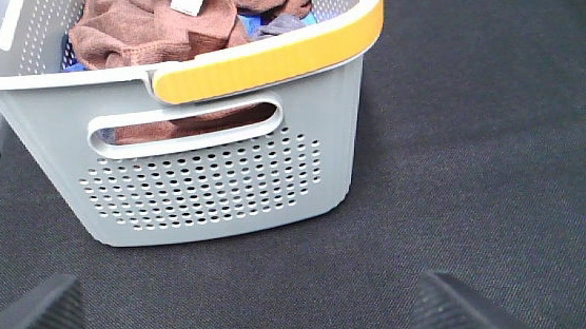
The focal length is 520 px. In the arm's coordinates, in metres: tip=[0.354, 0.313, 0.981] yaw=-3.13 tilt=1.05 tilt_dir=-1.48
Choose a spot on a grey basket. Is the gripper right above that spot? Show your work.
Grey basket: at (217, 181)
Spot straight below the gripper: below the picture
Error right in the picture ≈ -0.039 m
Error up in the picture ≈ 0.177 m
Picture right, in the arm's axes = (cos(yaw), sin(yaw)) = (cos(-3.13), sin(-3.13)) = (-1.000, -0.012)
Picture up, in the arm's axes = (-sin(yaw), cos(yaw)) = (0.012, -1.000)
Move = error right · picture right + error up · picture up = -0.039 · (-1.000, -0.012) + 0.177 · (0.012, -1.000) = (0.041, -0.177) m
New position = tip + move = (0.354, 0.313) + (0.041, -0.177) = (0.395, 0.136) m
Distance to move = √(0.041² + (-0.177)²) = 0.182 m
Lined up (within 0.02 m)? 0.182 ≥ 0.02, so no
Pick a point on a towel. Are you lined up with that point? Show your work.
Towel: at (149, 21)
Spot straight below the gripper: below the picture
Error right in the picture ≈ -0.111 m
Error up in the picture ≈ 0.375 m
Picture right, in the arm's axes = (cos(yaw), sin(yaw)) = (cos(-3.13), sin(-3.13)) = (-1.000, -0.012)
Picture up, in the arm's axes = (-sin(yaw), cos(yaw)) = (0.012, -1.000)
Move = error right · picture right + error up · picture up = -0.111 · (-1.000, -0.012) + 0.375 · (0.012, -1.000) = (0.116, -0.374) m
New position = tip + move = (0.354, 0.313) + (0.116, -0.374) = (0.470, -0.061) m
Distance to move = √(0.116² + (-0.374)²) = 0.392 m
Lined up (within 0.02 m)? 0.392 ≥ 0.02, so no
